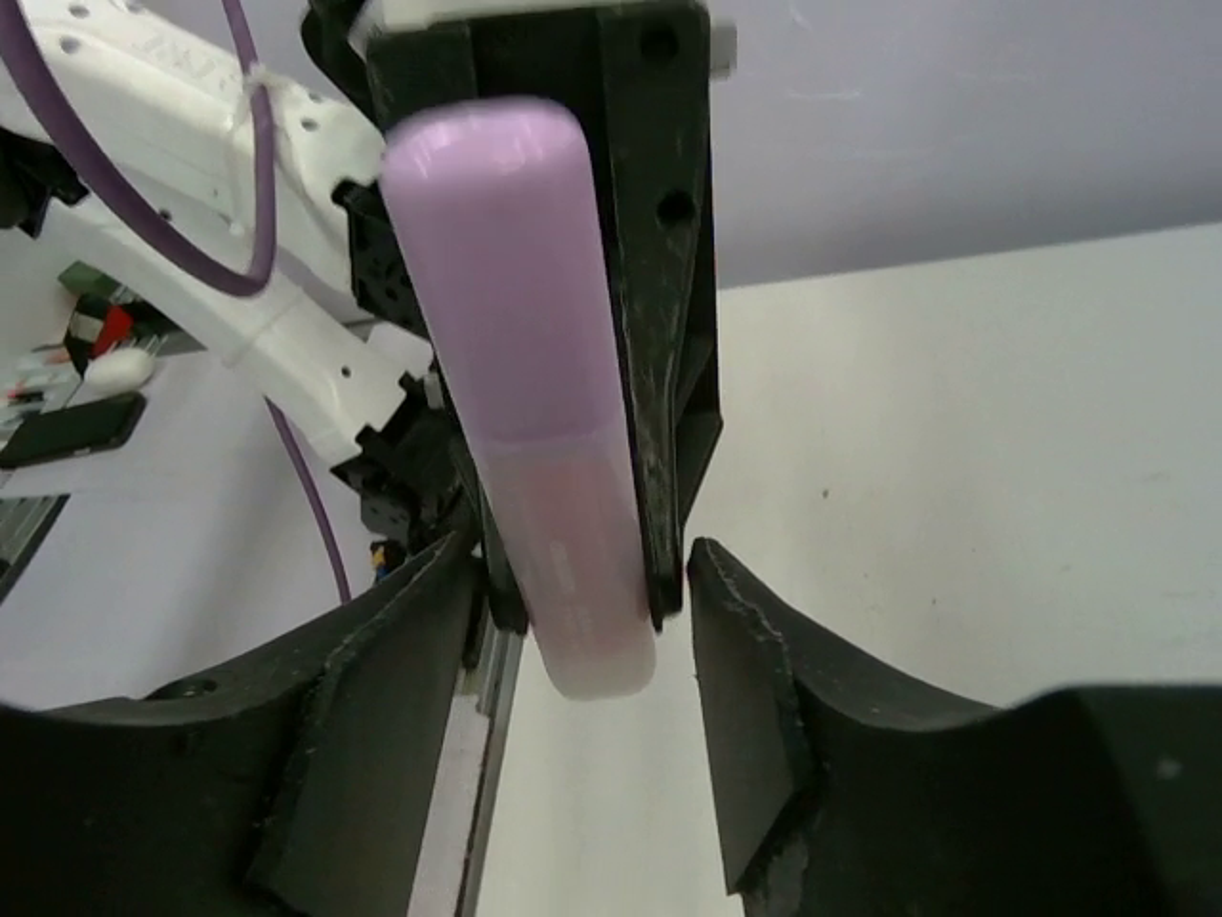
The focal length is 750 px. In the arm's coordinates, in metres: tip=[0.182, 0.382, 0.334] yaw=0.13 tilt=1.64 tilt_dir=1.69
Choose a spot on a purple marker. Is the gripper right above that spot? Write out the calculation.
Purple marker: at (485, 180)
Spot straight below the gripper: (579, 553)
Gap right in the picture ≈ 0.011 m, after correcting for the viewing angle (in raw pixels, the point is left of the landing spot)
Gap up in the picture ≈ -0.013 m, after correcting for the viewing angle (in raw pixels, the point is above the landing spot)
Picture right, in the arm's axes = (cos(yaw), sin(yaw)) = (cos(0.13), sin(0.13)) = (0.992, 0.130)
Picture up, in the arm's axes = (-sin(yaw), cos(yaw)) = (-0.130, 0.992)
Move = gap right · picture right + gap up · picture up = 0.011 · (0.992, 0.130) + (-0.013) · (-0.130, 0.992) = (0.013, -0.011) m
Goal = tip + move = (0.182, 0.382) + (0.013, -0.011) = (0.195, 0.371) m
Distance to move = √(0.013² + (-0.011)²) = 0.017 m
Lined up (within 0.02 m)? 0.017 < 0.02, so yes
